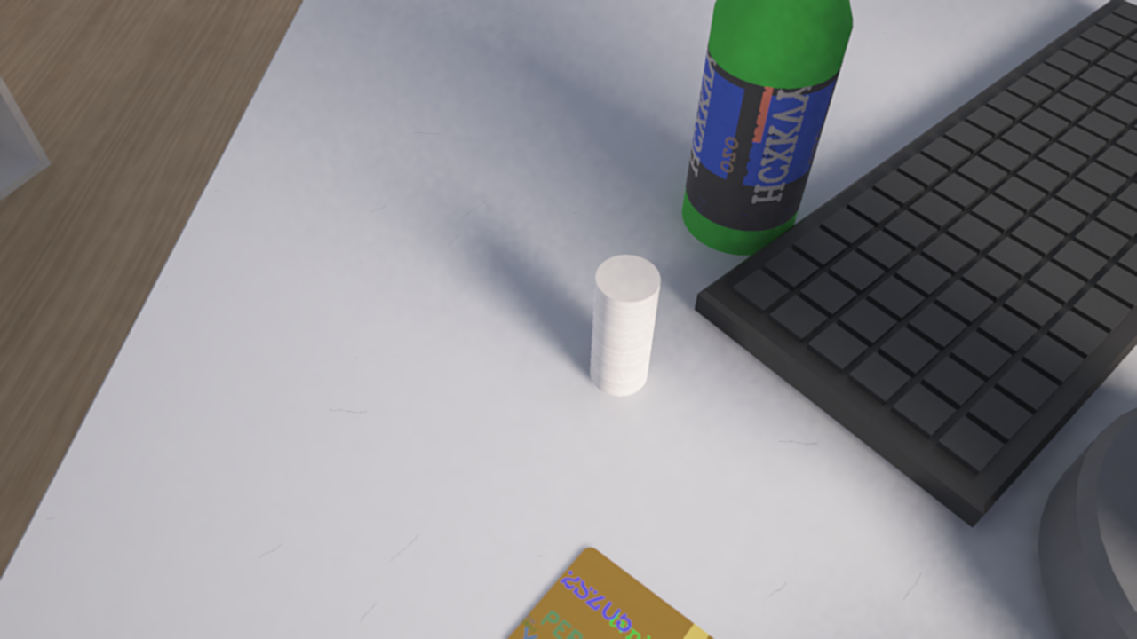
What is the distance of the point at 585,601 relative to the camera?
0.898 ft

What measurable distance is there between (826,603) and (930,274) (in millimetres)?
146

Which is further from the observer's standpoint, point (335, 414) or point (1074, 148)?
point (1074, 148)

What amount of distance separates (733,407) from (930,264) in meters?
0.107

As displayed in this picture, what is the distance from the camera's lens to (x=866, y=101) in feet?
1.481

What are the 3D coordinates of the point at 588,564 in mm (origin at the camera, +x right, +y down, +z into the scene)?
(7, 81, 282)

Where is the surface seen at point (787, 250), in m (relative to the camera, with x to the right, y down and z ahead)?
(0.091, -0.029, 0.355)

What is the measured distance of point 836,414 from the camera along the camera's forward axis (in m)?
0.316

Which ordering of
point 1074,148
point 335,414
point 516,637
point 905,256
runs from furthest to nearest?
point 1074,148, point 905,256, point 335,414, point 516,637

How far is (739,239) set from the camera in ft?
1.210

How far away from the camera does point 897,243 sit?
0.358m

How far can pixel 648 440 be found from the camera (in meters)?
0.314

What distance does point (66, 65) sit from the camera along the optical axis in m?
1.755

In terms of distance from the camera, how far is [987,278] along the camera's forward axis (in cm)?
34.6

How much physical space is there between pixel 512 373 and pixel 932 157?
223 mm

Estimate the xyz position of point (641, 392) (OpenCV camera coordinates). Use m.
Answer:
(0.028, 0.028, 0.328)

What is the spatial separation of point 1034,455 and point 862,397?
0.060 metres

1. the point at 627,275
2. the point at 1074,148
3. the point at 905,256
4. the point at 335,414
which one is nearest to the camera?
the point at 627,275

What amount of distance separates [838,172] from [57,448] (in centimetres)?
115.4

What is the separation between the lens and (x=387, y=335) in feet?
1.130

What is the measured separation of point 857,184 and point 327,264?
0.786ft
